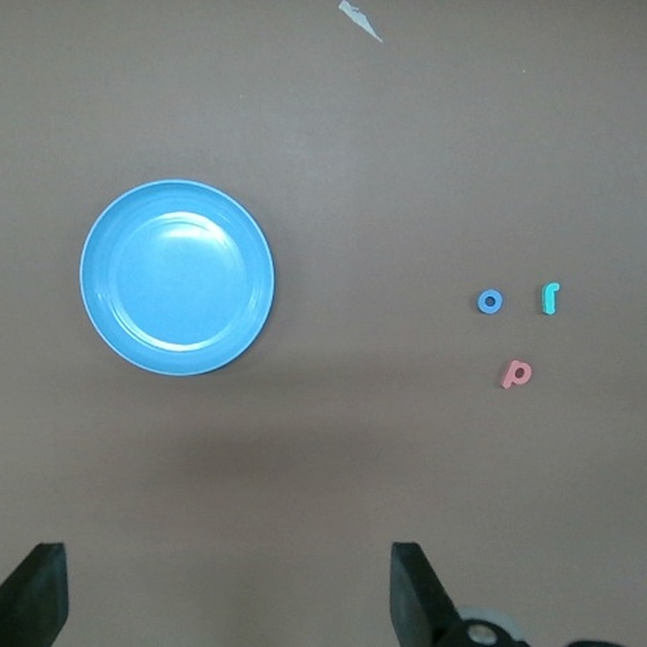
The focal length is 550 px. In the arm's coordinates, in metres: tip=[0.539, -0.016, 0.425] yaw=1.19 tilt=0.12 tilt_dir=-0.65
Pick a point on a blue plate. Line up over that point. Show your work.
Blue plate: at (178, 263)
Where the gripper would land: (268, 321)
Error right in the image ≈ -0.092 m
Error up in the image ≈ 0.064 m
Image right, in the arm's axes = (cos(yaw), sin(yaw)) = (cos(1.19), sin(1.19)) = (0.372, 0.928)
Image up, in the arm's axes = (-sin(yaw), cos(yaw)) = (-0.928, 0.372)
Move = error right × image right + error up × image up = -0.092 × (0.372, 0.928) + 0.064 × (-0.928, 0.372) = (-0.094, -0.062) m
Goal = tip + move = (0.539, -0.016) + (-0.094, -0.062) = (0.445, -0.078) m
Distance to move = √((-0.094)² + (-0.062)²) = 0.113 m
Already lined up (within 0.02 m)? 0.113 ≥ 0.02, so no
